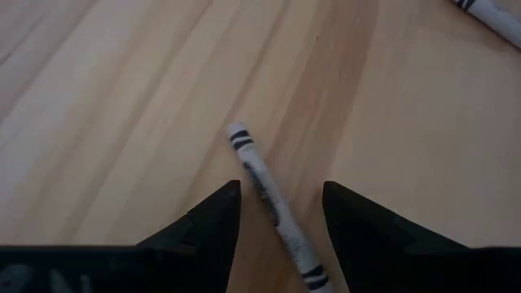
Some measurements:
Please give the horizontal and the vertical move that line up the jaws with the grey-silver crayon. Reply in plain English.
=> Move 0.7 cm to the left and 0.2 cm down.
